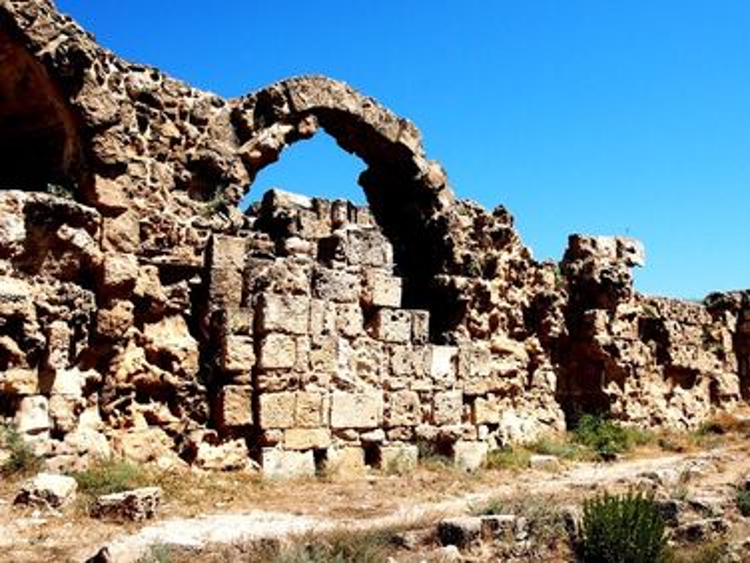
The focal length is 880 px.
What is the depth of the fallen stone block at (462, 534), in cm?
671.5
